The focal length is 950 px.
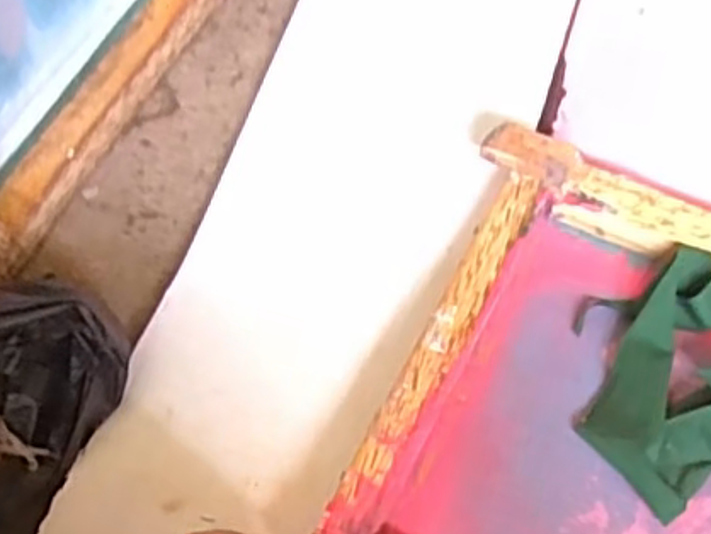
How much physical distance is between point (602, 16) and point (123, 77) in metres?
0.407

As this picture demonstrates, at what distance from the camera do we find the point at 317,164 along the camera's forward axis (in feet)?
2.542

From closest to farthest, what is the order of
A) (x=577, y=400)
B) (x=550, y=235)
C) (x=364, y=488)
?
(x=364, y=488) → (x=577, y=400) → (x=550, y=235)

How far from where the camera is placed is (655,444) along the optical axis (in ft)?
2.078

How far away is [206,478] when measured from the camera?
0.640 meters

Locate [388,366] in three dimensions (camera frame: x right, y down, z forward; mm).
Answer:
(24, 73, 686)

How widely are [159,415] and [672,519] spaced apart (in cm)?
35.7

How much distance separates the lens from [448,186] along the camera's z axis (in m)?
0.762

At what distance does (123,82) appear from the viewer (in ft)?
2.553

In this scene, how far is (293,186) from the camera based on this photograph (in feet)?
2.508

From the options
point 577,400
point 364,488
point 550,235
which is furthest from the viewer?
point 550,235

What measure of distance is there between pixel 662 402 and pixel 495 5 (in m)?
0.387

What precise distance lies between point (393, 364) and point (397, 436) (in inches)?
3.00

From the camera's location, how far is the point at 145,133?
2.614ft

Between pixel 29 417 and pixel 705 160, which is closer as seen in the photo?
pixel 29 417

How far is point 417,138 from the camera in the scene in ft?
2.582

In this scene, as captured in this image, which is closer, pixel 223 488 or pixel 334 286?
pixel 223 488

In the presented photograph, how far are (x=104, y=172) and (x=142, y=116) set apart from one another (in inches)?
2.40

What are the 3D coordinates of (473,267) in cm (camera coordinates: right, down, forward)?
(8.5, 0.1, 68.6)

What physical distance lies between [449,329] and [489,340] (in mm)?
45

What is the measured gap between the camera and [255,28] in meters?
0.853

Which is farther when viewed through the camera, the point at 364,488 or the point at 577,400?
the point at 577,400

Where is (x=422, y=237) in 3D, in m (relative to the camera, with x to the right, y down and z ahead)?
(0.052, -0.022, 0.742)
